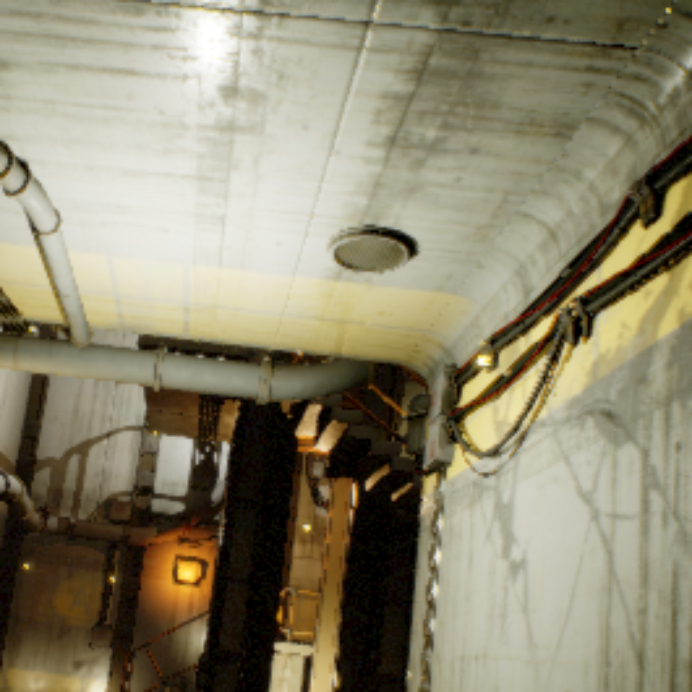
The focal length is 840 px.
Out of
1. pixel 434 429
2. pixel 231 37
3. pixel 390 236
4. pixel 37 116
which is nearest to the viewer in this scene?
pixel 231 37

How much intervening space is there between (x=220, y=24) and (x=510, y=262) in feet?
12.9

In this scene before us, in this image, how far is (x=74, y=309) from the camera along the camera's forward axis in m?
10.0

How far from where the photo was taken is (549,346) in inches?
315

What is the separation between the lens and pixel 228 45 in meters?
6.32

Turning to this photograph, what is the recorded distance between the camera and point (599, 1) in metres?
6.02

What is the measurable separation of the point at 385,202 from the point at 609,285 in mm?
2180

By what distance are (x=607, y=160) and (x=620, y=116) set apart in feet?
1.41

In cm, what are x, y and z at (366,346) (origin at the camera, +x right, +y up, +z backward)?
(20, -5, -1131)

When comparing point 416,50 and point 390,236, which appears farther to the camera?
point 390,236

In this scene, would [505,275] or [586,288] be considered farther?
[505,275]

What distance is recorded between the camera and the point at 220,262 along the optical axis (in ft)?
30.6

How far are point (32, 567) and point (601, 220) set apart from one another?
18.3 meters

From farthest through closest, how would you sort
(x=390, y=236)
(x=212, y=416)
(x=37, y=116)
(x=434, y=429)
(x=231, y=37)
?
(x=212, y=416), (x=434, y=429), (x=390, y=236), (x=37, y=116), (x=231, y=37)

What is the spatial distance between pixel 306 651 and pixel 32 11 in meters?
16.9

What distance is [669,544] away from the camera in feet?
18.0

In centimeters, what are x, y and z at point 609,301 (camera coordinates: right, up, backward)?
(186, 26, -693)

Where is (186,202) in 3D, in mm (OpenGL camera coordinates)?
(-1558, 1348, -8223)

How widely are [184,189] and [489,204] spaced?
2.72 meters

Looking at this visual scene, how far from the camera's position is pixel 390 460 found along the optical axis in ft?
48.0

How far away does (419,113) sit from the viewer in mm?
7002

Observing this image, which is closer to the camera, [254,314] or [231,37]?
[231,37]

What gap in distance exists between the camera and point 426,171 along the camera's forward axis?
7691mm
